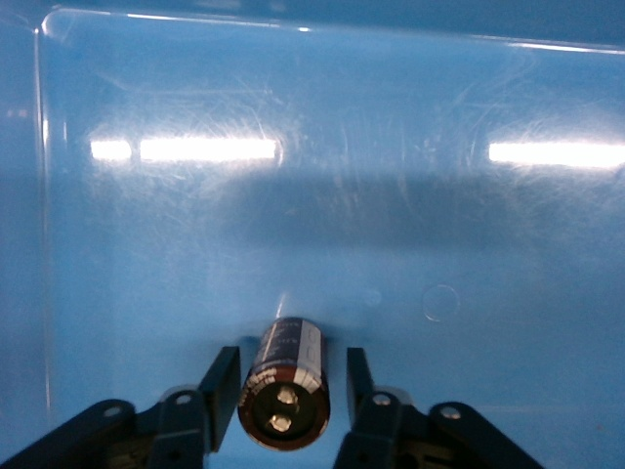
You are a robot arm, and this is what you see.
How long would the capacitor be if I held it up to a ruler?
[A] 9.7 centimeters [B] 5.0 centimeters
B
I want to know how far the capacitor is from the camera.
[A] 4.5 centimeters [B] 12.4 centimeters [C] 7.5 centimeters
B
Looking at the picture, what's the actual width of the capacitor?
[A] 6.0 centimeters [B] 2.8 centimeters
B
